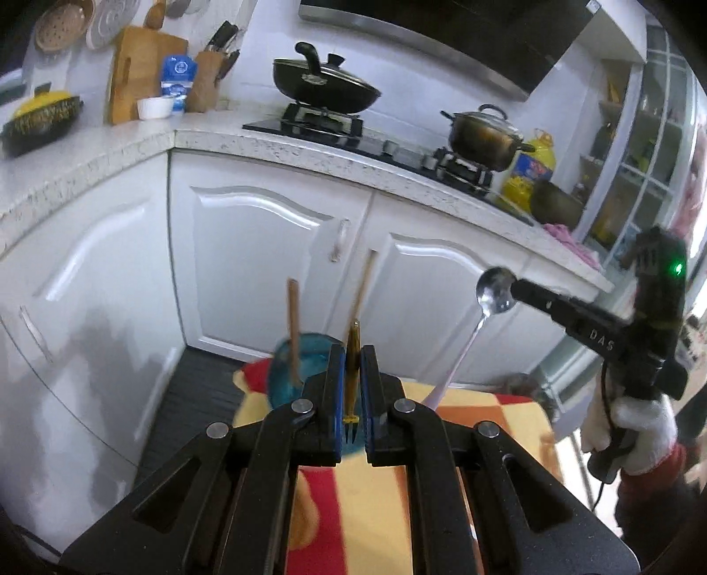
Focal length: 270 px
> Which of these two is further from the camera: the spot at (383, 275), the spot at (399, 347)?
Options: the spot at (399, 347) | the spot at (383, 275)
the spot at (399, 347)
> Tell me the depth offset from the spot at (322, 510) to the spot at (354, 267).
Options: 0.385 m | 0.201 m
0.385 m
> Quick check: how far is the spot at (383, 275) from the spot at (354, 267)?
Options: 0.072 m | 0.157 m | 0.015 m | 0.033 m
0.072 m
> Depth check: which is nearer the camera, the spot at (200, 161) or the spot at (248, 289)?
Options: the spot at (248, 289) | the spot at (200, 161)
the spot at (200, 161)
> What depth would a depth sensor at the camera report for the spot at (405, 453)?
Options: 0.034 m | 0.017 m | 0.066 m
0.066 m
